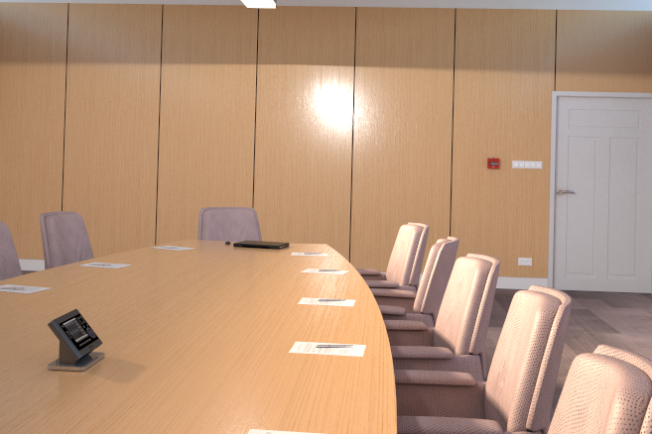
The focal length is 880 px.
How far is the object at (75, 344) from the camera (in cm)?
252.9
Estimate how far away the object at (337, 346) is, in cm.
282.5
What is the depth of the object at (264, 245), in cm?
593.7
